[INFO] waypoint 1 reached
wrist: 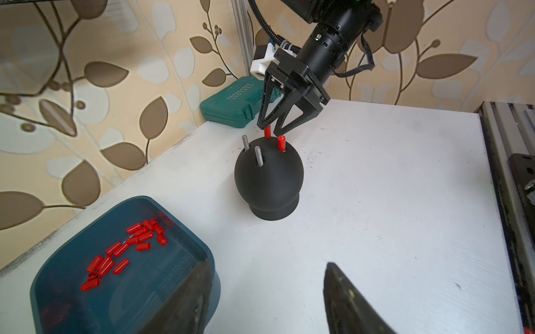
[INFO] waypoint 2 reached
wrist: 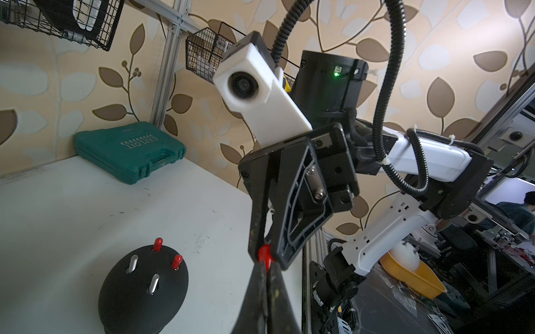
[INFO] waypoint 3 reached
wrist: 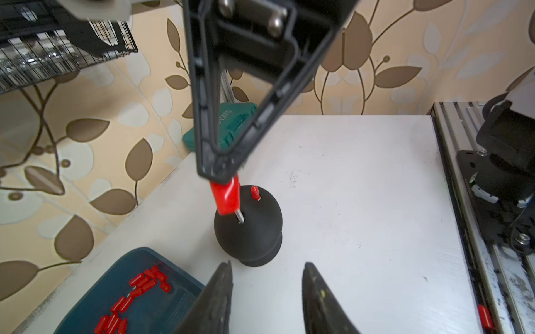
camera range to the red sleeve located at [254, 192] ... 28.2 cm
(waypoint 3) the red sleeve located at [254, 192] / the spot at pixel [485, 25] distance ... 61.6 cm
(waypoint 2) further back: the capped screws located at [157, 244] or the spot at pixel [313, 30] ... The spot at pixel [313, 30]
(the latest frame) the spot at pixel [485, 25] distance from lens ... 41.3 cm
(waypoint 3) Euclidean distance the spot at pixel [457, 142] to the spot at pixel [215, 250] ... 57.0 cm
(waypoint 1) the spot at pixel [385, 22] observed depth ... 48.8 cm
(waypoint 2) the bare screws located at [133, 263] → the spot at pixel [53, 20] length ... 32.1 cm
